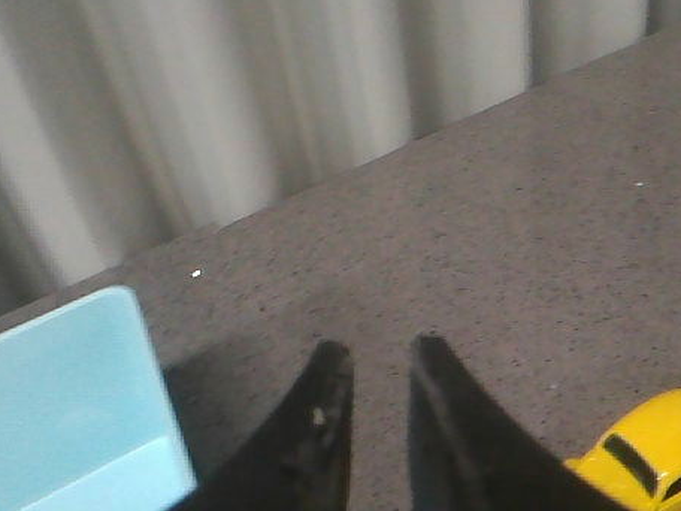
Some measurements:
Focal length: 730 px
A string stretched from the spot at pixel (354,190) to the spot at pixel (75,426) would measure 26.4 centimeters.
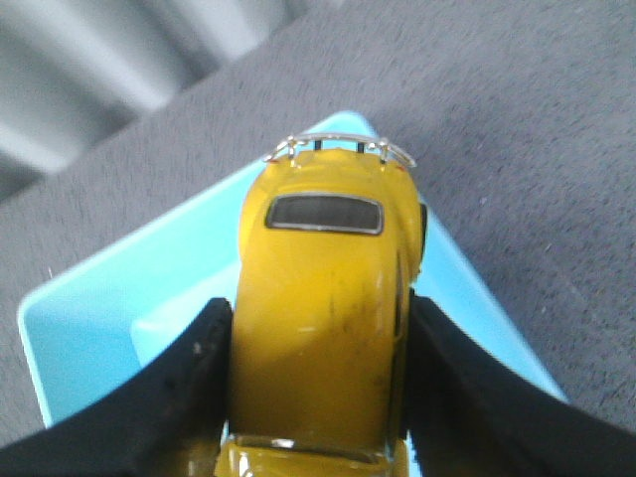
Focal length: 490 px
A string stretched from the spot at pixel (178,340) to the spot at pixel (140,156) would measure 37.4 centimeters.
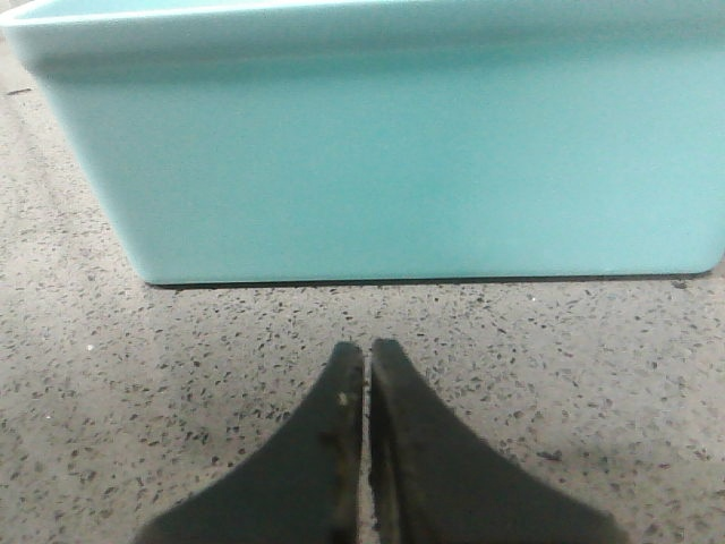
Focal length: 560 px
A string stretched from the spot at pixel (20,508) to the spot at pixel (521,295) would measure 17.1 centimeters.
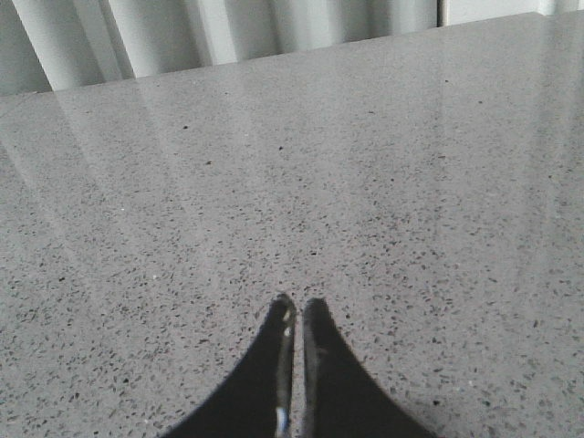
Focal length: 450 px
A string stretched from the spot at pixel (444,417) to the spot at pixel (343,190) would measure 16.3 centimeters.
